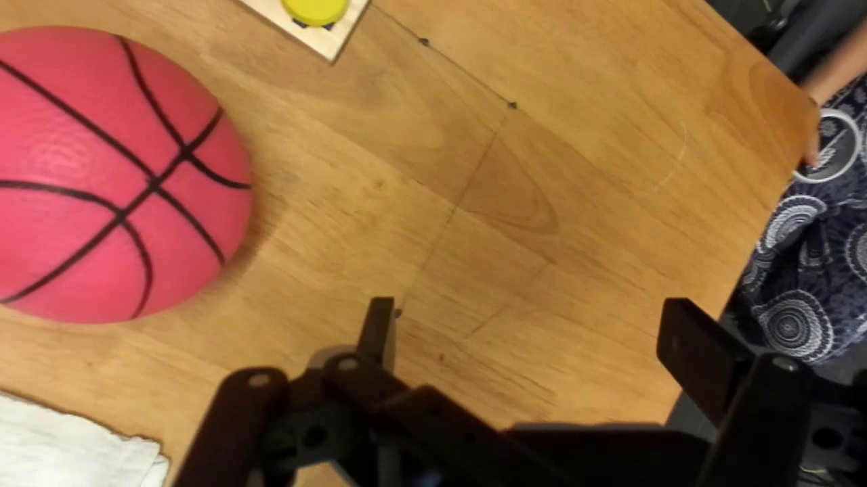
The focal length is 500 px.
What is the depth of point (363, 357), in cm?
11.7
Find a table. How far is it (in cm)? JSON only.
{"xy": [467, 250], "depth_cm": 32.4}
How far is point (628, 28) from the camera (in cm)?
33.8
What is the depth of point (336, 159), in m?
0.294
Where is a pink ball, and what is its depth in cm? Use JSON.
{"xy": [124, 174], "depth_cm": 16.6}
